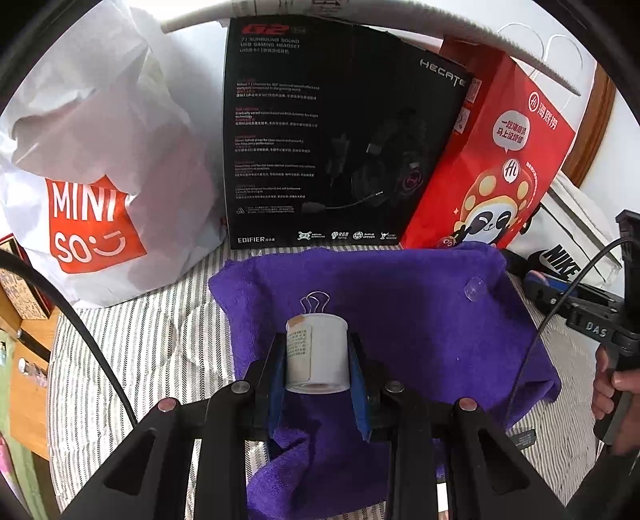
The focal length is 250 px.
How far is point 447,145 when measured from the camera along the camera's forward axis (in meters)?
0.193

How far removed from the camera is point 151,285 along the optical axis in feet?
0.636

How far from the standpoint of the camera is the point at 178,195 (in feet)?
0.497

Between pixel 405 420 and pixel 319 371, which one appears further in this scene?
pixel 319 371

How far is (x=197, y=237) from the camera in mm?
215

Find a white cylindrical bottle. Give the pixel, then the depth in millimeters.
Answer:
[315, 353], 95 millimeters

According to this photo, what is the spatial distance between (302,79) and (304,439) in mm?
252

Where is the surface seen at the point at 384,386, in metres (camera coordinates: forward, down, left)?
(0.075, 0.037, -0.023)

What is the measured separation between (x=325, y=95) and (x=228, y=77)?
0.240ft

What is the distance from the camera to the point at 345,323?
0.358ft

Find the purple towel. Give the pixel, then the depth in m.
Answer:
(400, 320), 0.234 m

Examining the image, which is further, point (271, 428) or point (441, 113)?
point (441, 113)

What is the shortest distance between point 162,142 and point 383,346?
23.5 cm

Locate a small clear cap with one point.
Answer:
[475, 288]

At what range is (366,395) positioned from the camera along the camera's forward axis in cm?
7.1

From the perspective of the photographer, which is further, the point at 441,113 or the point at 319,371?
the point at 441,113

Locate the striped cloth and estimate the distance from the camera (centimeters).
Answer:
(140, 340), 18.0 centimeters

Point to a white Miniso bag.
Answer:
(92, 180)

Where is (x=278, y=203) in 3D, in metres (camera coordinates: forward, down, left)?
(0.222, -0.070, 0.036)

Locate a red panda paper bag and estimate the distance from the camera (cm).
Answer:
[496,159], 19.5 cm

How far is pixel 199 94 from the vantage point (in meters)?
0.133

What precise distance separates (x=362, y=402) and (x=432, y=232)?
25.5 cm

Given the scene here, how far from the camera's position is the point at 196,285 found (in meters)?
0.227
